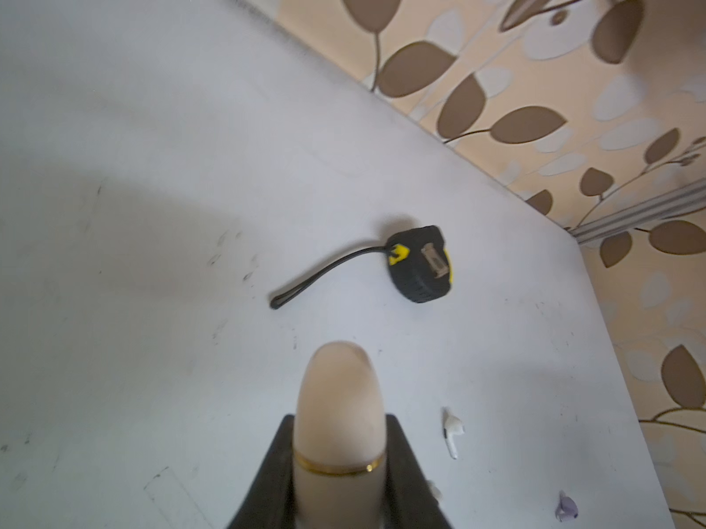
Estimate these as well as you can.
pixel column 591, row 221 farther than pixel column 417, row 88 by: 32.5 centimetres
